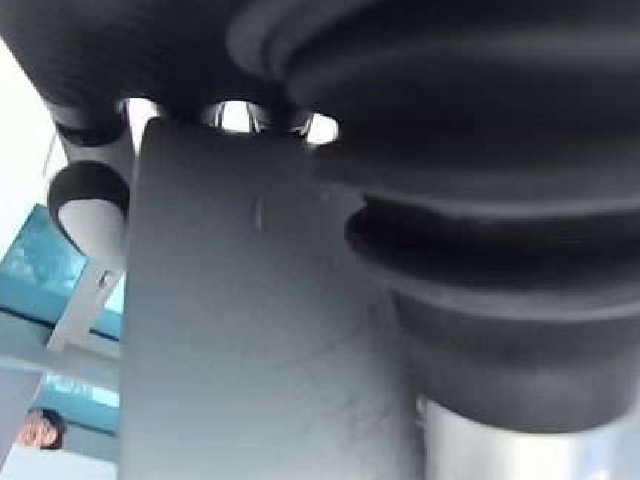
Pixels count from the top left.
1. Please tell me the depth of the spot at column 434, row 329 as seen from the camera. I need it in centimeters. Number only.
6.2
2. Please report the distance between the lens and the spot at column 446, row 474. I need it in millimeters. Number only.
69
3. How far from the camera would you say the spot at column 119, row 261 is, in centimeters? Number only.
11.7
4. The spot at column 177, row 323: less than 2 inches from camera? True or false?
false
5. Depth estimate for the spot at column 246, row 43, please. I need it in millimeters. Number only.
63
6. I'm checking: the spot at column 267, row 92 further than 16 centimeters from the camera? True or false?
false
